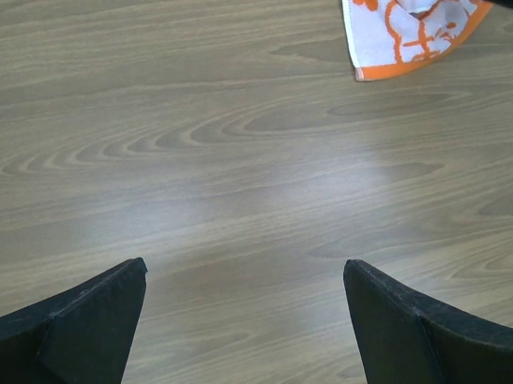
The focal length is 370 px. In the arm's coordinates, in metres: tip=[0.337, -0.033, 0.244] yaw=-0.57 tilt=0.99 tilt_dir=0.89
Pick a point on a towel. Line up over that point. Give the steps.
Towel: at (399, 34)
Spot straight below the gripper: (216, 261)
Offset right in the picture ≈ 0.201 m
Offset up in the picture ≈ 0.255 m
Picture right, in the arm's axes = (cos(yaw), sin(yaw)) = (cos(-0.57), sin(-0.57)) = (0.842, -0.540)
Picture up, in the arm's axes = (-sin(yaw), cos(yaw)) = (0.540, 0.842)
Move = offset right × picture right + offset up × picture up = 0.201 × (0.842, -0.540) + 0.255 × (0.540, 0.842) = (0.307, 0.106) m
Target = tip + move = (0.337, -0.033) + (0.307, 0.106) = (0.644, 0.073) m
Distance to move = √(0.307² + 0.106²) = 0.325 m
Lined up before moving (within 0.02 m)? 0.325 ≥ 0.02, so no
